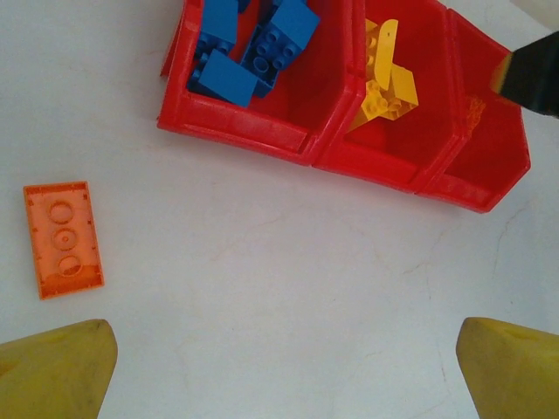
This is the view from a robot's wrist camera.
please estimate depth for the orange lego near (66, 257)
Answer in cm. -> 19.6 cm
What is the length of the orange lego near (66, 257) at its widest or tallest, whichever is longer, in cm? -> 6.4 cm
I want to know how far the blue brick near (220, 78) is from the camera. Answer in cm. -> 24.0 cm
